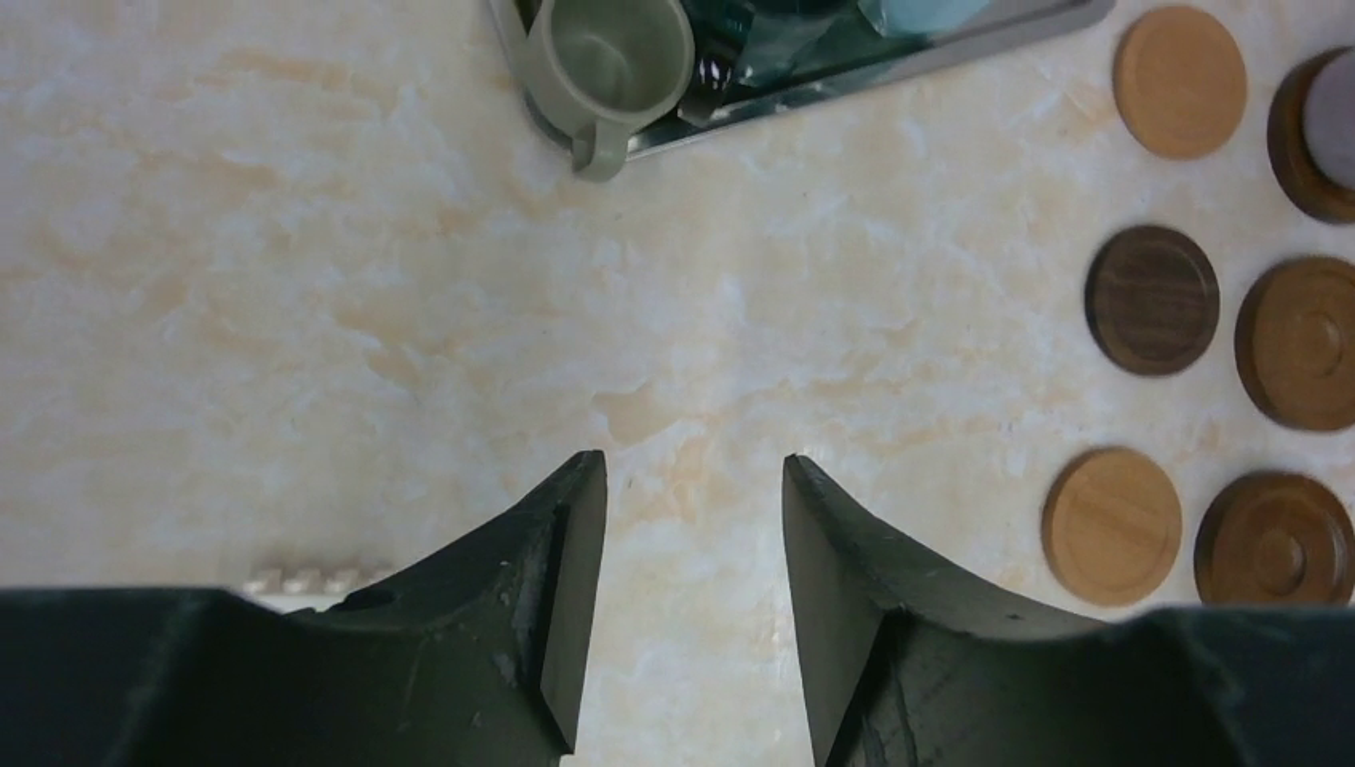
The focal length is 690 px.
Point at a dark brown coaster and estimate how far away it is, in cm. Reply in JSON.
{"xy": [1149, 280], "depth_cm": 39.8}
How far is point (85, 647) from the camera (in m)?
0.032
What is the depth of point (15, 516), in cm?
28.5
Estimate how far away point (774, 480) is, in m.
0.355
